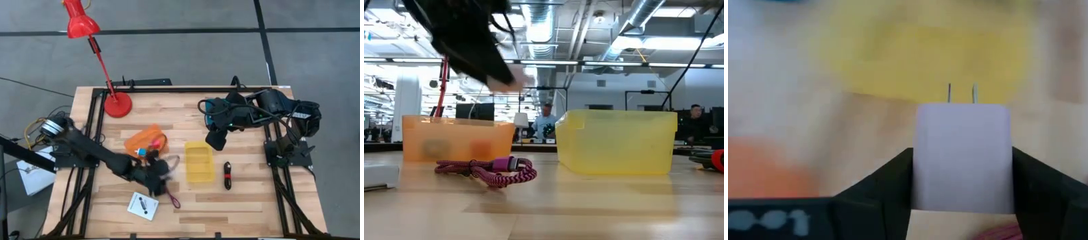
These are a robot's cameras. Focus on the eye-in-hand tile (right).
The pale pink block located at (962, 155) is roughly four centimetres across.
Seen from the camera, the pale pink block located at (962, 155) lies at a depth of nine centimetres.
